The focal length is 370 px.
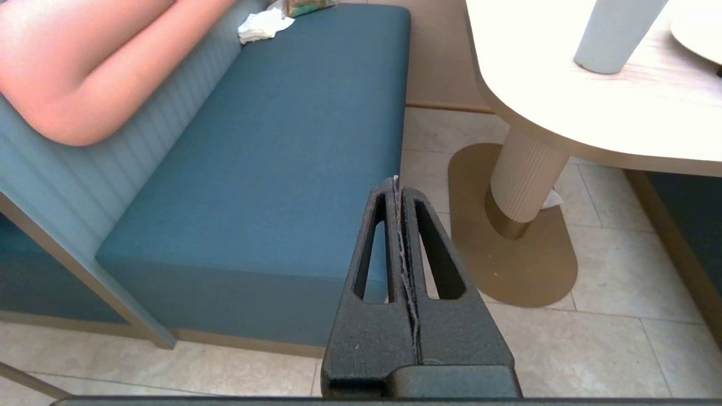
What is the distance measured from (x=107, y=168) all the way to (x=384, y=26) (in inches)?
37.20

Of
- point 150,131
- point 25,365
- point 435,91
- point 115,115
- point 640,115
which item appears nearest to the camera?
point 640,115

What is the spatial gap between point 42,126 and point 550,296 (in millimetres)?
1186

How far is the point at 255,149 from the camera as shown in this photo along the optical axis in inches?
30.37

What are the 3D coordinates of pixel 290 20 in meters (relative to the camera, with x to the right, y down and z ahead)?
(-0.226, -0.643, 1.251)

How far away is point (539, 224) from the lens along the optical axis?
123.4 cm

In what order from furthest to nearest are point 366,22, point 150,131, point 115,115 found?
point 366,22, point 150,131, point 115,115

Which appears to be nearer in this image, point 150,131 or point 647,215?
point 150,131

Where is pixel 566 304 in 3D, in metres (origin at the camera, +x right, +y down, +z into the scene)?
(0.608, 0.277, 1.061)

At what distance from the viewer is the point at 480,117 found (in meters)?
1.654

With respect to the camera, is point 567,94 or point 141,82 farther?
point 141,82

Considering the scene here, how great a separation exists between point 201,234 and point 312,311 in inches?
9.20

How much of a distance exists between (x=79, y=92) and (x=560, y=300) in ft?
3.949

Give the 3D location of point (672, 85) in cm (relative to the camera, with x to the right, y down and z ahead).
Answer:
(38.9, -15.2, 44.7)

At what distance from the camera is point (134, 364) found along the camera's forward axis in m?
0.902

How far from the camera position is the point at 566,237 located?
3.938 feet

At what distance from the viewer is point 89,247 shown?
23.56 inches

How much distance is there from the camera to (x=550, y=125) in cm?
38.2

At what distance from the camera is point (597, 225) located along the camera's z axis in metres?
1.259

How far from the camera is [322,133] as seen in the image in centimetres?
80.8

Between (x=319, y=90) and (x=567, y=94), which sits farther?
(x=319, y=90)

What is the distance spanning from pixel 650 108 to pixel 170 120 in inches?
32.84

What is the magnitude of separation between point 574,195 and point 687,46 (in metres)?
0.954
